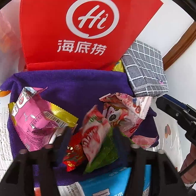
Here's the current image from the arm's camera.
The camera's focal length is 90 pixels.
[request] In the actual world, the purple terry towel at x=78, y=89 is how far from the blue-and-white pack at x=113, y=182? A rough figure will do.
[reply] roughly 199 millimetres
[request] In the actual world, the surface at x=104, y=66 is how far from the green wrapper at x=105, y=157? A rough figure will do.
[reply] roughly 203 millimetres
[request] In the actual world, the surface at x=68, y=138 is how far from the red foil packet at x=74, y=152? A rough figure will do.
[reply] roughly 36 millimetres
